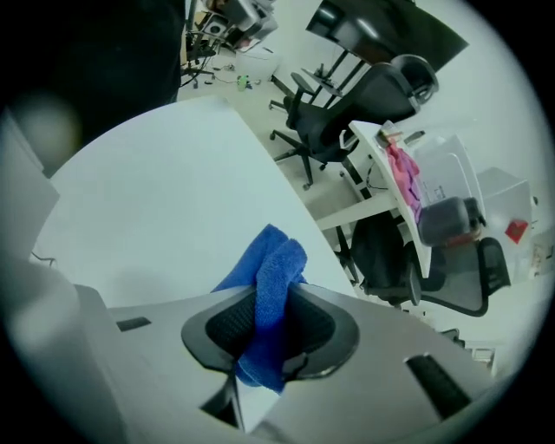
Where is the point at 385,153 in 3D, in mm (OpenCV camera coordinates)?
(353, -203, 325)

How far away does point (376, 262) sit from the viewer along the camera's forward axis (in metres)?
0.534

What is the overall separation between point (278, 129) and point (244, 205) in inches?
56.54

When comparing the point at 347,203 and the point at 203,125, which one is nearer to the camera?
the point at 203,125

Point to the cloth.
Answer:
(280, 259)

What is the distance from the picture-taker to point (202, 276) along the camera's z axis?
0.101m

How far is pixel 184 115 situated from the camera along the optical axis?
0.136m

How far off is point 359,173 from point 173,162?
1697 millimetres

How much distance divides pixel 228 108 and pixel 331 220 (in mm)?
706

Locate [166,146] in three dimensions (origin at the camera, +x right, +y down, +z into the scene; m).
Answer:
(-0.131, -0.084, 0.118)

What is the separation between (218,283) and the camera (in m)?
0.104

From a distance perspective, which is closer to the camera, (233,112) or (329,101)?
(233,112)

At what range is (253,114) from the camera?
1.209m

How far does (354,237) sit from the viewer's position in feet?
1.972

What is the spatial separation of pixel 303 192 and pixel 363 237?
0.686 metres

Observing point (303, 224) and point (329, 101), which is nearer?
point (303, 224)

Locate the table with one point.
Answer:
(148, 199)

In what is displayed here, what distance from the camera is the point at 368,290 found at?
0.548m

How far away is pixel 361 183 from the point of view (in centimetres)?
135.6
